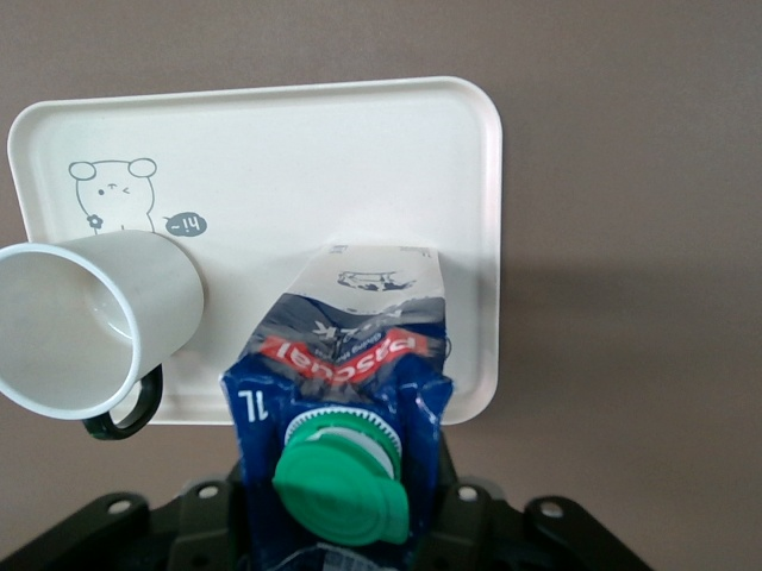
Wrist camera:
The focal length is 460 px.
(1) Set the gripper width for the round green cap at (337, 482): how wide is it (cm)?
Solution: That'd be about 3.0 cm.
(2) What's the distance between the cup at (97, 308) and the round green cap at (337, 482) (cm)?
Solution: Close to 27.0 cm.
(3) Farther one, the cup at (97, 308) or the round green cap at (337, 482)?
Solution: The cup sits farther back.
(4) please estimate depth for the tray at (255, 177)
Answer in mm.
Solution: The tray at (255, 177) sits about 291 mm away.
